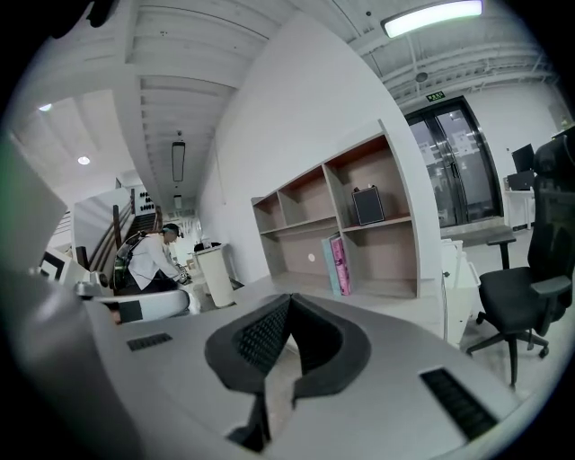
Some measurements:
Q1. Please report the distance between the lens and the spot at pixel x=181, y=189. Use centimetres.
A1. Roughly 298.7 cm.

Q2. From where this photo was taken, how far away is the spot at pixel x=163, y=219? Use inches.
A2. Roughly 112.4 in.

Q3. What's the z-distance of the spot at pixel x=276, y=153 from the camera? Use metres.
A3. Roughly 0.836 m.

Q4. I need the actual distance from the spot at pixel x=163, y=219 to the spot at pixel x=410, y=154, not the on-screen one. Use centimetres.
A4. Roughly 456.6 cm.

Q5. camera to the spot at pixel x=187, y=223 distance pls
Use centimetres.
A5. Roughly 319.9 cm.

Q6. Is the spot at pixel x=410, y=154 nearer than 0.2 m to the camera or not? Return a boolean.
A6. False

